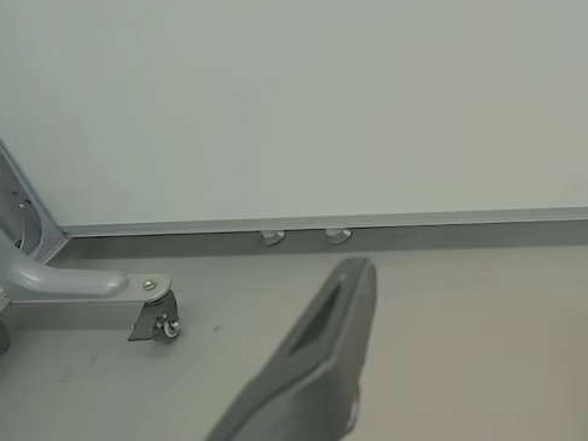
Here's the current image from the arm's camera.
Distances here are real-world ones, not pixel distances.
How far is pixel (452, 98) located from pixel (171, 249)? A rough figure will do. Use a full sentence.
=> A straight line from pixel (452, 98) to pixel (171, 249) would be 52 cm long.
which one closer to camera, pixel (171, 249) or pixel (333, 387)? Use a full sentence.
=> Out of pixel (171, 249) and pixel (333, 387), closest to the camera is pixel (333, 387).
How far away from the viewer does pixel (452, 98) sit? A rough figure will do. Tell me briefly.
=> The depth of pixel (452, 98) is 64 cm.
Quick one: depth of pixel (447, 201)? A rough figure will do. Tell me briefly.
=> Judging by eye, pixel (447, 201) is 73 cm from the camera.
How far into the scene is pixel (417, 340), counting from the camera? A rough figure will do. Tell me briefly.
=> The depth of pixel (417, 340) is 68 cm.
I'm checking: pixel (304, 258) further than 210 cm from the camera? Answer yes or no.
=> No.
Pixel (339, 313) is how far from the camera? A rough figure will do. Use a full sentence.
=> Seen from the camera, pixel (339, 313) lies at a depth of 10 cm.
